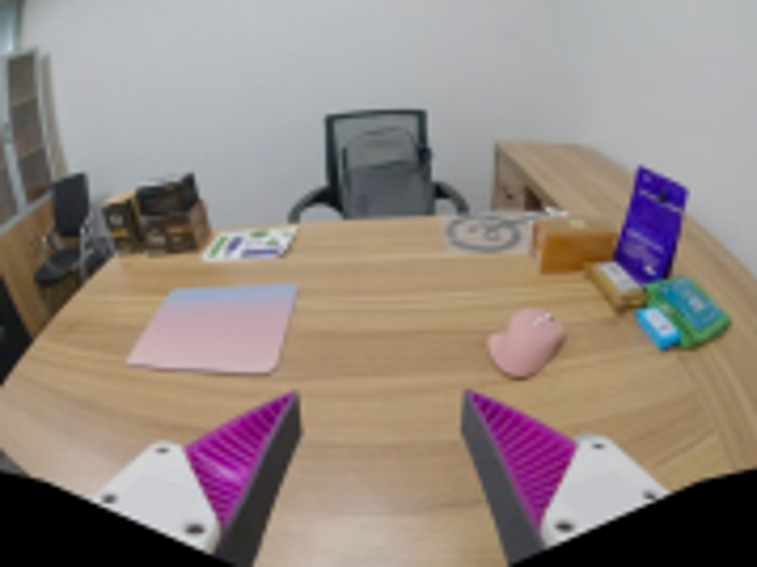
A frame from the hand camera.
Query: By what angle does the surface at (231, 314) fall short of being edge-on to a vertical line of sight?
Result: around 88 degrees
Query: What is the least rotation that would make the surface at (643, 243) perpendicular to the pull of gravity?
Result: around 76 degrees
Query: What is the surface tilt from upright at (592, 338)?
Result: around 90 degrees
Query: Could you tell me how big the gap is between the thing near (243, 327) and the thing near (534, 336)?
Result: around 0.280m
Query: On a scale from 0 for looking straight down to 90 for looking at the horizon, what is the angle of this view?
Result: around 56 degrees
